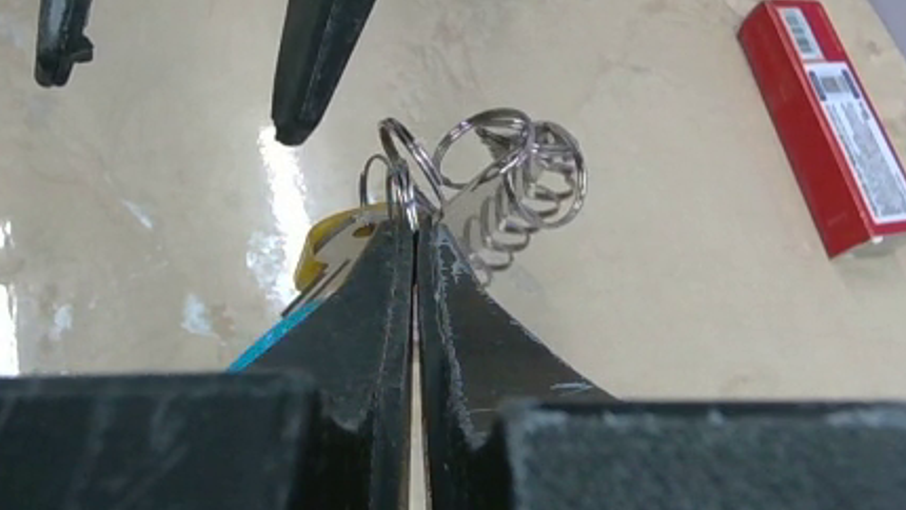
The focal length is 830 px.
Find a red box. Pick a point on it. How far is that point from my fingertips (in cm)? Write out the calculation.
Where the fingertips would meet: at (415, 239), depth ≈ 14.9 cm
Red box: at (858, 190), depth ≈ 52.7 cm
Ahead = object depth - fingertip depth = 52.7 - 14.9 = 37.8 cm
Right of the fingertips ≈ 28.0 cm
Down from the fingertips ≈ 1.5 cm
Straight-line distance = sqrt(ahead^2 + right^2 + down^2) = sqrt(37.8^2 + 28.0^2 + 1.5^2) = 47.1 cm
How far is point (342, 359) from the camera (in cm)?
8.5
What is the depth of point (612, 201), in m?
0.537
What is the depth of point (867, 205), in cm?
52.2
